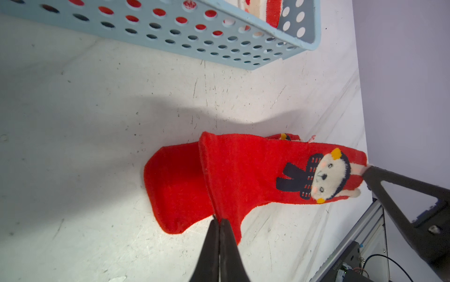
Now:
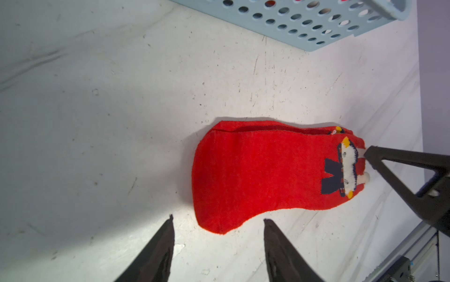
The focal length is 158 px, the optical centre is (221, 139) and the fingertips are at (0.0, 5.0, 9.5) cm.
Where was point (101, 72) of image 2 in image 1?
[10, 115]
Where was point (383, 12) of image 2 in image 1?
[294, 45]
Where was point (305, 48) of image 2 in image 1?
[246, 67]
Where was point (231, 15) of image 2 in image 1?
[161, 45]
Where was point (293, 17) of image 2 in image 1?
[220, 46]
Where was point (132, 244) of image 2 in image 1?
out of view
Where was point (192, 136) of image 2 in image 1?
[128, 168]
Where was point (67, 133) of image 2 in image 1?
out of view
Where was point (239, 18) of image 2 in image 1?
[170, 47]
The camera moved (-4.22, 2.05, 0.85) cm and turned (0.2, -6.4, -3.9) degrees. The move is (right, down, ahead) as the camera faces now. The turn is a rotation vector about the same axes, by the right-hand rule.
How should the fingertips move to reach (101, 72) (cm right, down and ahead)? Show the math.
In image 1: (10, 115)
Lens distortion: small
Without the rotation = (10, 115) rotated by (-0.2, 6.4, 3.9) degrees = (55, 107)
Shift in x = 55 - 101 = -46 px
Pixels from centre = 55 - 221 = -166 px
Depth = (focal length · move right - pixels from centre · move ahead) / shift = (158 · (-4.22) - (-166) · 0.85) / (-46) = (-666.76 - (-141.1)) / (-46) = -525.66 / (-46) = 11.4 cm
Right of the camera ≈ -8.7 cm
Down from the camera ≈ -4.5 cm
Offset = (right, down, depth) - fingertips = (-8.7, -4.5, 11.4) - (0.0, 5.0, 9.5) = (-8.7, -9.5, 1.9) cm
Between the fingers? no
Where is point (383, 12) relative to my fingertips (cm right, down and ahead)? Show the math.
In image 1: (294, 45)
Lens distortion: small
Without the rotation = (294, 45) rotated by (-0.2, 6.4, 3.9) degrees = (323, 46)
Shift in x = 323 - 383 = -60 px
Pixels from centre = 323 - 221 = 102 px
Depth = (focal length · move right - pixels from centre · move ahead) / shift = (158 · (-4.22) - 102 · 0.85) / (-60) = (-666.76 - 86.7) / (-60) = -753.46 / (-60) = 12.6 cm
Right of the camera ≈ 13.0 cm
Down from the camera ≈ -9.5 cm
Offset = (right, down, depth) - fingertips = (13.0, -9.5, 12.6) - (0.0, 5.0, 9.5) = (13.0, -14.5, 3.1) cm
Between the fingers? no
